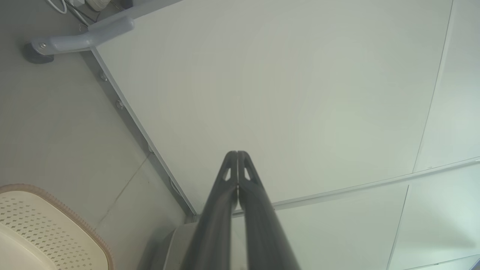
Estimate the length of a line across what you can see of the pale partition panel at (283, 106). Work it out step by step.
Physical span ≈ 109.0 cm
Edge pixels: (130, 106), (429, 106)
Span in pixels = 429 − 130 = 299 px
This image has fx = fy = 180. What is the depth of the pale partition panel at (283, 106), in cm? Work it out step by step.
Depth = focal length × physical span / span in pixels = 180 × 109.0 / 299 = 65.6 cm
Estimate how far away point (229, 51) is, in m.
0.57
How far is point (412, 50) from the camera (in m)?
0.53
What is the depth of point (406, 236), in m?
1.02
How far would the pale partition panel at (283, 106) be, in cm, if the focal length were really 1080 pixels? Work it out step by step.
Depth = focal length × physical span / span in pixels = 1080 × 109.0 / 299 = 393.7 cm
